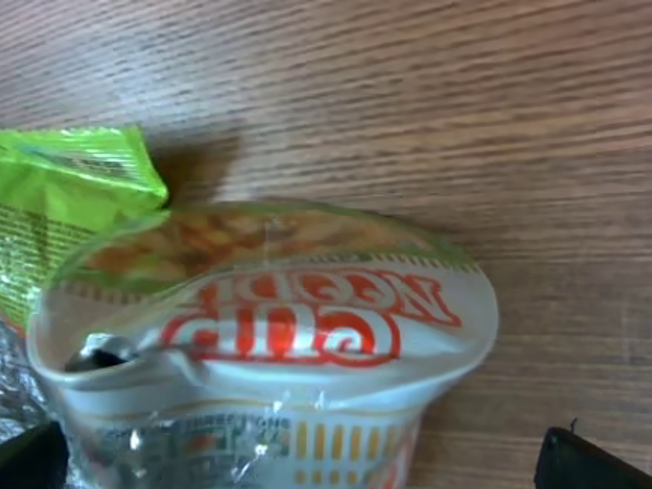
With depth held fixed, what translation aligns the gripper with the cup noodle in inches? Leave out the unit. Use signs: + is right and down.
-0.4, -0.6
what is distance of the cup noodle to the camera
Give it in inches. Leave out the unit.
3.1
